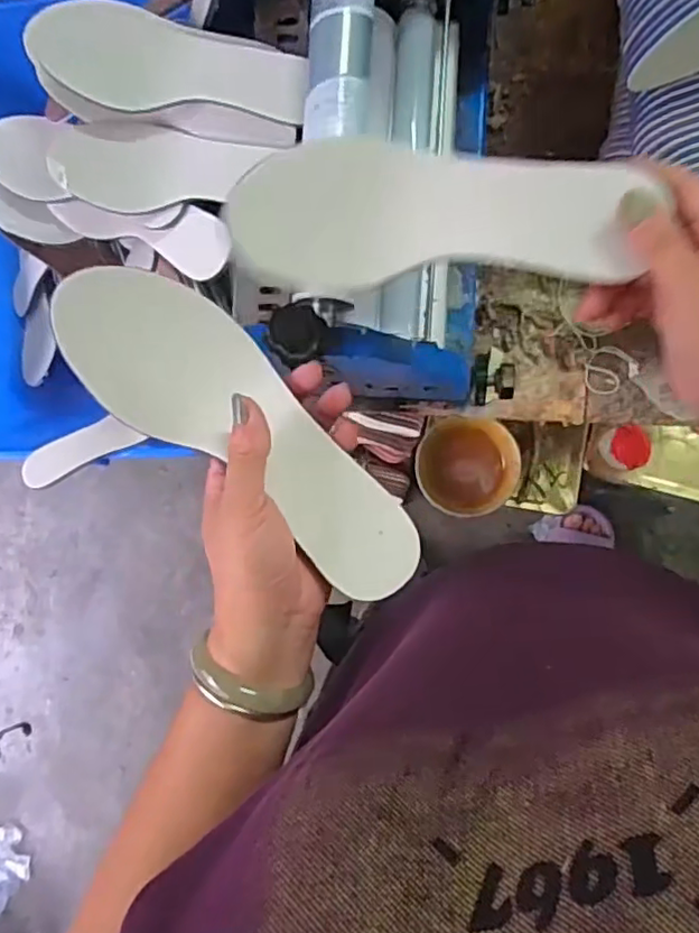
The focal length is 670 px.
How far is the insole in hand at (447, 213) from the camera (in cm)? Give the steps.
Opposite edges: (223, 208), (669, 208)
True size ≈ 25.4 cm
Size in pixels = 669 - 223 = 446 px
Depth = focal length · true size / size in pixels = 670 · 25.4 / 446 = 38.2 cm
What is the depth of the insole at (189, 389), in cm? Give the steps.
Opposite edges: (60, 282), (419, 561)
True size ≈ 24.6 cm
Size in pixels = √((419 - 60)² + (561 - 282)²) = 455 px
Depth = focal length · true size / size in pixels = 670 · 24.6 / 455 = 36.2 cm
